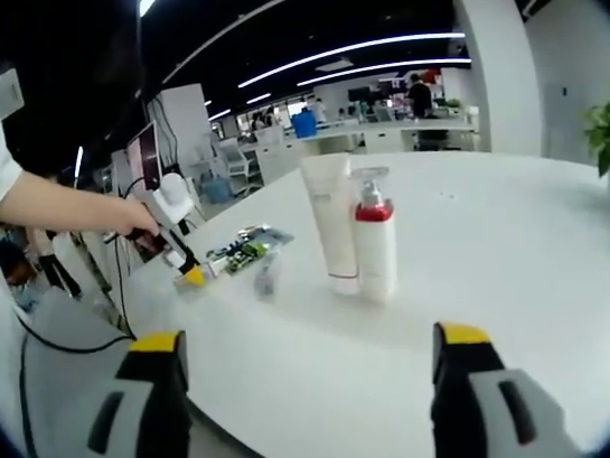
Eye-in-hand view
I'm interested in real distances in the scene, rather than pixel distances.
[request] So how far is the spot at (214, 174) from the spot at (213, 169)?
[reply] 0.3 feet
[request] So how far is the spot at (301, 58) from the spot at (421, 411)?
[reply] 18.1 feet
[request] So how far is the spot at (210, 367) from the spot at (230, 234)?
[reply] 1.3 feet
[request] closer one? the spot at (210, 367) / the spot at (213, 169)
[reply] the spot at (210, 367)
[request] The spot at (230, 234) and the spot at (474, 65): which of them is farther from the lens?
[reply] the spot at (474, 65)
[request] What's the distance from my viewpoint to the spot at (421, 411)?
[reply] 0.5 feet
[request] What is the distance between the camera and the spot at (214, 174)?
[reply] 12.2 feet
[request] How far does the spot at (301, 58) lie from the point of view of this shot?
[reply] 13.5 feet
